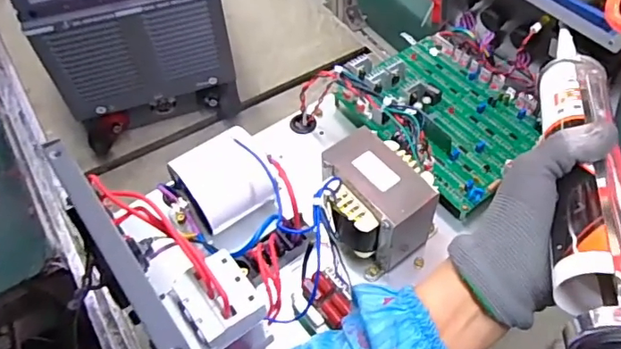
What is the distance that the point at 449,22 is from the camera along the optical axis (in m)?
0.64

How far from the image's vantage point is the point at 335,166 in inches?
17.13

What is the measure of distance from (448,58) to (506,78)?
0.245 ft

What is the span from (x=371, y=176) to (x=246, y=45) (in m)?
0.70

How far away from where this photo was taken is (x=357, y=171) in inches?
16.88

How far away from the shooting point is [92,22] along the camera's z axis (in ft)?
2.36

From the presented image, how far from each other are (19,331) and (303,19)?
0.88 metres

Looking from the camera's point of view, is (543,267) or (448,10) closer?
(543,267)

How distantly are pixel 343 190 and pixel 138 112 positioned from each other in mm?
564

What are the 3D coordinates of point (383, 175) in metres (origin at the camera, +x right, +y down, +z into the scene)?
(0.064, 0.000, 0.421)

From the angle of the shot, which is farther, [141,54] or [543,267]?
[141,54]

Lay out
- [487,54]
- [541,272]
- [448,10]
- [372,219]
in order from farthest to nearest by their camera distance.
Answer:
[448,10] → [487,54] → [372,219] → [541,272]

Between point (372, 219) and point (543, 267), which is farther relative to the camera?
point (372, 219)

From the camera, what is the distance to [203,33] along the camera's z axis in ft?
2.61

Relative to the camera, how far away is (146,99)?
854 mm

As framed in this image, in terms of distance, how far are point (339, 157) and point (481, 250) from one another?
0.17 m

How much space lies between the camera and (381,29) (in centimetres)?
105.9

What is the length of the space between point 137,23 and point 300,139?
0.34m

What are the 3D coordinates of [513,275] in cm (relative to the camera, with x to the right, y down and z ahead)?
(12.3, 6.1, 29.4)

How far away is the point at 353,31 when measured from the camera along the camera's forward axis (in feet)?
3.47

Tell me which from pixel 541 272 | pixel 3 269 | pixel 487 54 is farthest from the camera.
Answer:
pixel 3 269

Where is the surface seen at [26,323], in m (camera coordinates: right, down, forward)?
(-0.578, 0.306, 1.115)

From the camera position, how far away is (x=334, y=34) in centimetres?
106.9
